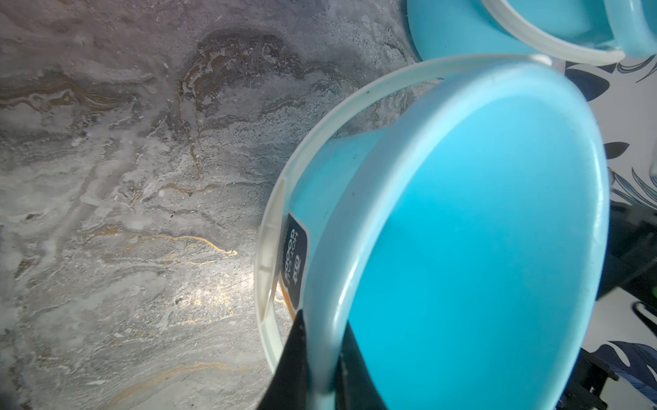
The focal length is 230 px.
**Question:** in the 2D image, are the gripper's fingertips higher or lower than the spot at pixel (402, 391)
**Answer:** higher

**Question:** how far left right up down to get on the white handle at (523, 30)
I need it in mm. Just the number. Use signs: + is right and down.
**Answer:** [163, -117]

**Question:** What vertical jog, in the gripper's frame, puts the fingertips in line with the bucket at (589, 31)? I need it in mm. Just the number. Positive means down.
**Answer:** -115

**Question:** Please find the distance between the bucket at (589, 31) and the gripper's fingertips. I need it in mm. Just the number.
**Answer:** 276

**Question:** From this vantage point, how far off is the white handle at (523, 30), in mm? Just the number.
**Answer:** 186

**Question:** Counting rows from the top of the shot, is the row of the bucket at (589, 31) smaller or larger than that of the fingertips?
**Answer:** smaller

